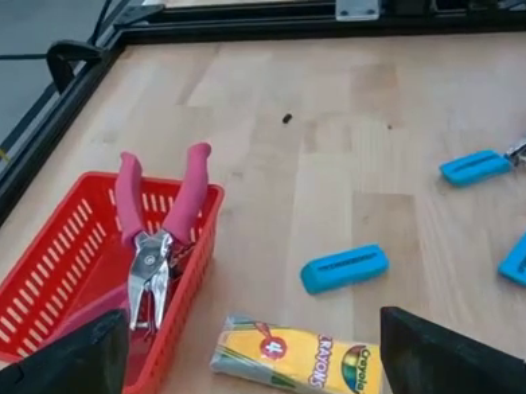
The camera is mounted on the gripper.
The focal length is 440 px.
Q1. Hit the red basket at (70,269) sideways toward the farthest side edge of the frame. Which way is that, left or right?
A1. right

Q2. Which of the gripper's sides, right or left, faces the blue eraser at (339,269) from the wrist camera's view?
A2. right

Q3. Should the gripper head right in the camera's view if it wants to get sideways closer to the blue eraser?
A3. yes

